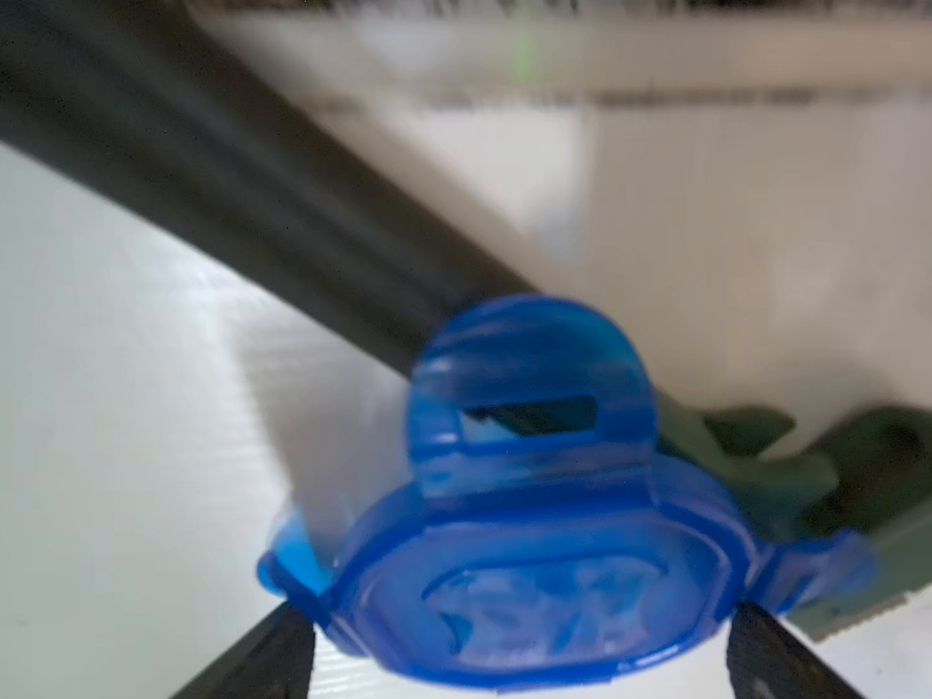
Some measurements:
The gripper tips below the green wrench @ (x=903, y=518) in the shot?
yes
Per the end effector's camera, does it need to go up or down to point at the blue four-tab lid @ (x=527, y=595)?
up
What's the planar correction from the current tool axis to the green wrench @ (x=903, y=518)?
right 3.0 inches, up 1.1 inches
